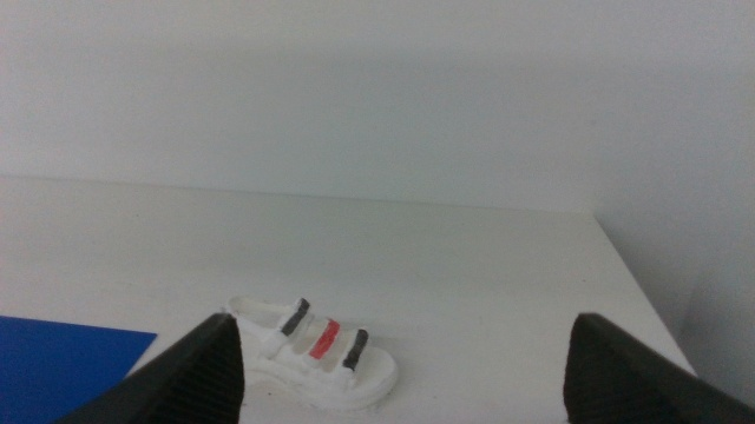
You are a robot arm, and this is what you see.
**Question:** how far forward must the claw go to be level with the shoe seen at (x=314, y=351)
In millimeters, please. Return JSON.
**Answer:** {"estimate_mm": 191}

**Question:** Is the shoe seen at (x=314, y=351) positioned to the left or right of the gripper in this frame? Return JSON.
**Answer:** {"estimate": "left"}

